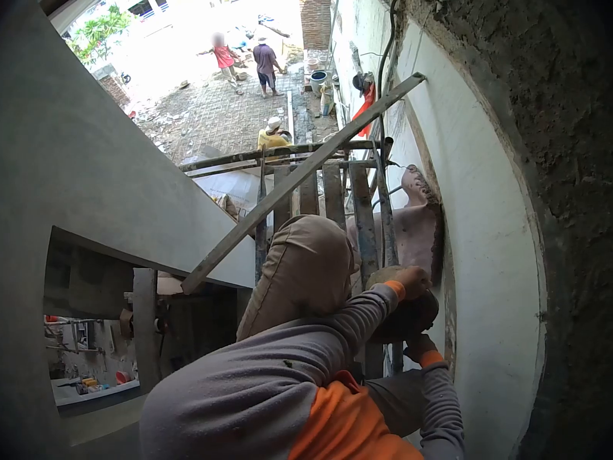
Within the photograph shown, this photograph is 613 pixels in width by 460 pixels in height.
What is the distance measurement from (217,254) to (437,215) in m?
0.973

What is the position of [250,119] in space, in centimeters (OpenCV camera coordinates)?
(-103.9, -209.3, 402.6)

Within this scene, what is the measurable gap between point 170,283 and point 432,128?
2318mm

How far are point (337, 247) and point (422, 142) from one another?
1074 mm

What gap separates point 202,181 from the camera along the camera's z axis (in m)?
1.878

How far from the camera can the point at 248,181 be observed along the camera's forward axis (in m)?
1.974

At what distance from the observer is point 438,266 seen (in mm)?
978

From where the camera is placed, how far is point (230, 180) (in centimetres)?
190.6

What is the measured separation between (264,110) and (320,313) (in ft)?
15.165

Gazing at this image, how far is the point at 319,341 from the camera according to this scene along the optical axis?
10.61 inches

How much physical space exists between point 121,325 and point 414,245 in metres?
2.133

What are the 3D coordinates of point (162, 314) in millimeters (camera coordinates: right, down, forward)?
(-1084, 634, 1446)

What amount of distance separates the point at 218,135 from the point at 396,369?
4469 mm

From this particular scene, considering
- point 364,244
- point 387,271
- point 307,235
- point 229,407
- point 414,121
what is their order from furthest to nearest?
point 414,121, point 364,244, point 387,271, point 307,235, point 229,407

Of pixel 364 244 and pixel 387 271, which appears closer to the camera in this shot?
pixel 387 271

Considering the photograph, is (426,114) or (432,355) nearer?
(432,355)

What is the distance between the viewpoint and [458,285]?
2.608 ft

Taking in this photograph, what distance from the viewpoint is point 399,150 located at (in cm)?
142.4

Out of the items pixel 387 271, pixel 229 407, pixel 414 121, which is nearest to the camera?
pixel 229 407

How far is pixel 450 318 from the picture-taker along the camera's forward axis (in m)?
0.860

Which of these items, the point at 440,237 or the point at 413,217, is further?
the point at 413,217

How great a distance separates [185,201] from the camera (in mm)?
979

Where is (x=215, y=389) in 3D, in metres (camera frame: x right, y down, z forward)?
(-0.061, 0.108, 0.123)
